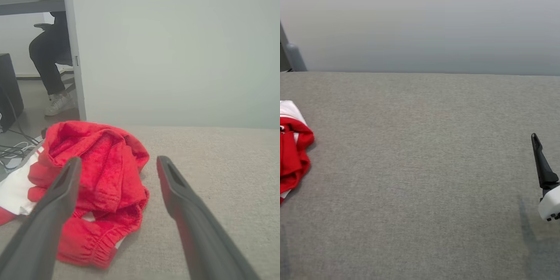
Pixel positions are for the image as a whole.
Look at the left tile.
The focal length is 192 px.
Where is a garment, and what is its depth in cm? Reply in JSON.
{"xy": [95, 175], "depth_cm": 20.7}
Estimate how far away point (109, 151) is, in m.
0.234
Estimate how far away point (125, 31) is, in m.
0.645
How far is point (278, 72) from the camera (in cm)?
65.3
